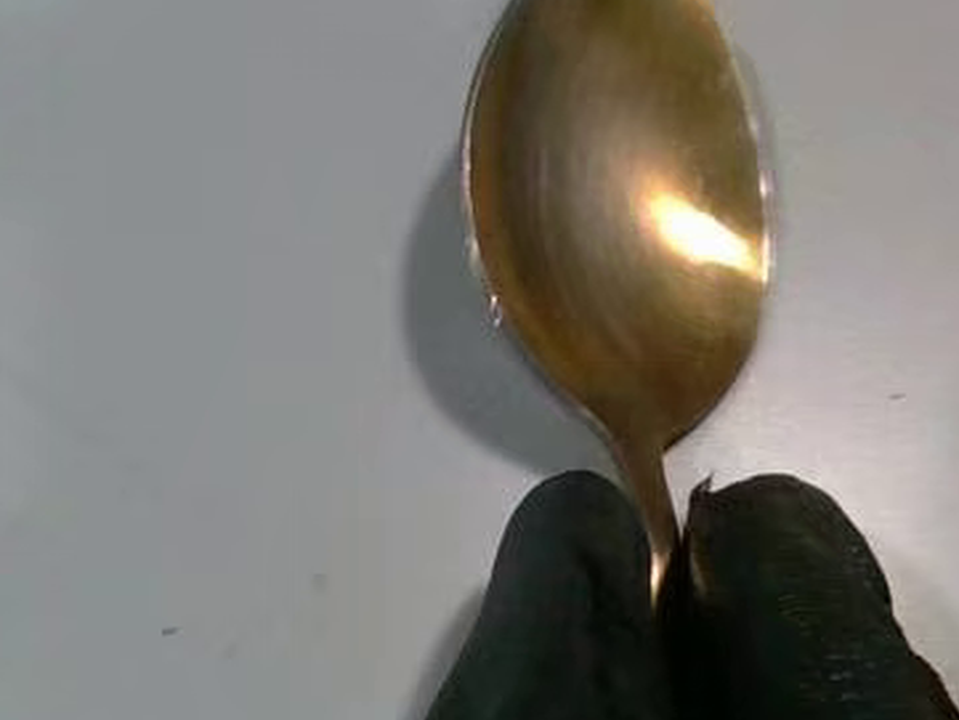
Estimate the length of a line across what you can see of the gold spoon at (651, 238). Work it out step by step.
True size ≈ 3.0 cm
Endpoints: (471, 248), (770, 233)
Size in the image = sqrt((770 - 471)^2 + (248 - 233)^2) = 299 px
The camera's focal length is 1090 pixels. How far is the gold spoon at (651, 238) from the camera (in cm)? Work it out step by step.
Depth = focal length * true size / size in the image = 1090 * 3.0 / 299 = 10.9 cm
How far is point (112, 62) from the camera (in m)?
0.128
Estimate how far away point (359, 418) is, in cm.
11.0
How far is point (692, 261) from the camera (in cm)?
10.8
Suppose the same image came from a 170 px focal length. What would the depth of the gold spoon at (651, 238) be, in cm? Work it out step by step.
Depth = focal length * true size / size in the image = 170 * 3.0 / 299 = 1.7 cm
